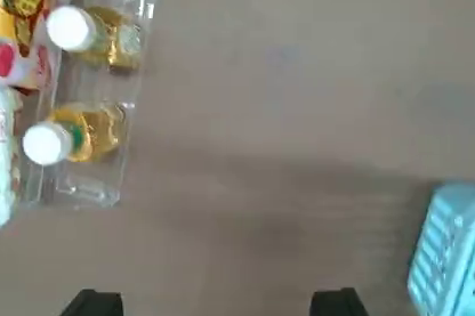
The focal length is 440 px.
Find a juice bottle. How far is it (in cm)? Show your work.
Pixel: (78, 132)
Endpoints: (71, 104), (77, 161)
Size in the image = √((77 - 71)² + (161 - 104)²) = 57 px
Actual size ≈ 6.6 cm
Distance from the camera = focal length · actual size / size in the image = 440 · 6.6 / 57 = 50.9 cm
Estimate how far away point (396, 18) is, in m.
0.550
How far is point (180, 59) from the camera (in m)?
0.567
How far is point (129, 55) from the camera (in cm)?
52.6
